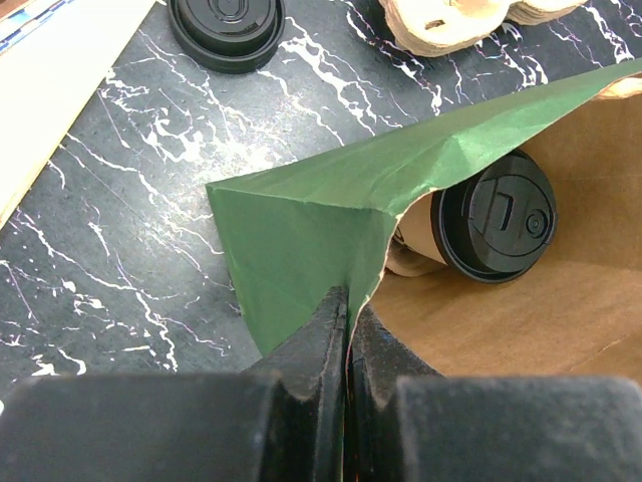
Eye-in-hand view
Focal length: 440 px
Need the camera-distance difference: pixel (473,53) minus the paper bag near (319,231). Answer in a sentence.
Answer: Behind the paper bag near (319,231), at a greater camera distance, sits pixel (473,53), by 27.1 centimetres.
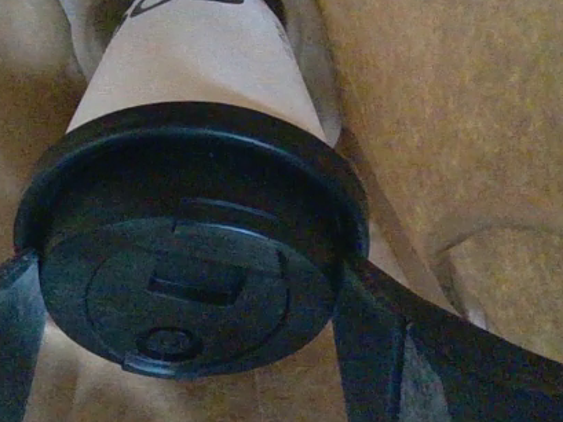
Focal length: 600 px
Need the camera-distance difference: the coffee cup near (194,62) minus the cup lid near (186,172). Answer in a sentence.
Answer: Behind the cup lid near (186,172), at a greater camera distance, sits the coffee cup near (194,62), by 2.5 centimetres.
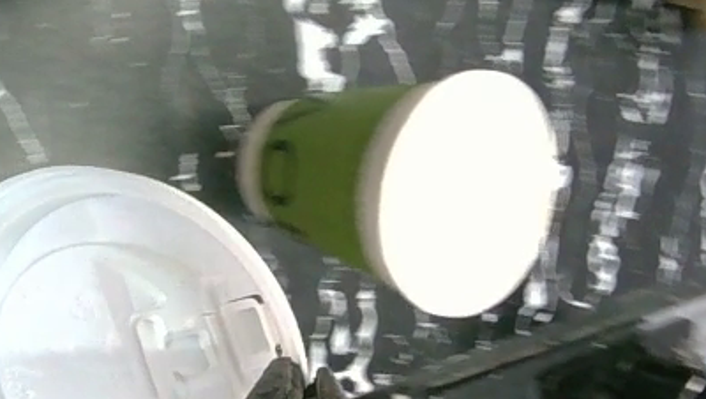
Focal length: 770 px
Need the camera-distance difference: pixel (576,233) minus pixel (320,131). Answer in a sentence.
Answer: Behind pixel (320,131), at a greater camera distance, sits pixel (576,233), by 22.8 centimetres.
